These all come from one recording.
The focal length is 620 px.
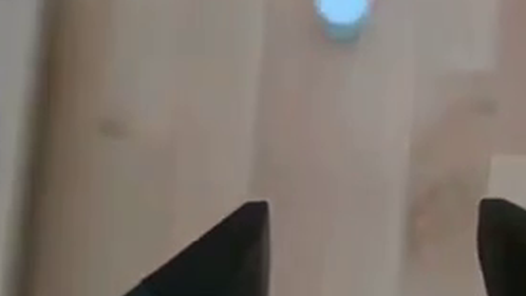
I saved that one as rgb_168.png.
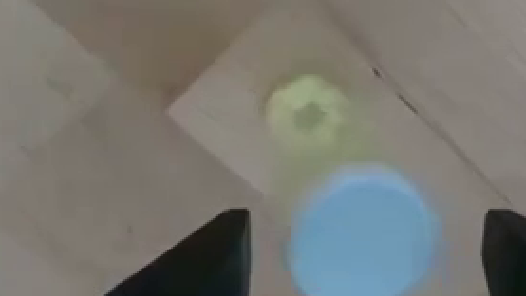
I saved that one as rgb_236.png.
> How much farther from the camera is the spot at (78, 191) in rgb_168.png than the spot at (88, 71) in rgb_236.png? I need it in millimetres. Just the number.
238
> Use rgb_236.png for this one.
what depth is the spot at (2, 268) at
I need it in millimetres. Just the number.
175
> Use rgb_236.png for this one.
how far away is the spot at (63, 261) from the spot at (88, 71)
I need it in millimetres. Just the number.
56
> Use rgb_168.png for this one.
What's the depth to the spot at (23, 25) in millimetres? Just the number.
351
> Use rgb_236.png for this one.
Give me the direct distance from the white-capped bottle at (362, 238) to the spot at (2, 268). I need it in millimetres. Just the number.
114
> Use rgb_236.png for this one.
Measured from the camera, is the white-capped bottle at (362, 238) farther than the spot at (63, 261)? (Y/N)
N
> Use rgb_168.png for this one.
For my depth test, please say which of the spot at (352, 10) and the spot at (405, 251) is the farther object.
spot at (405, 251)
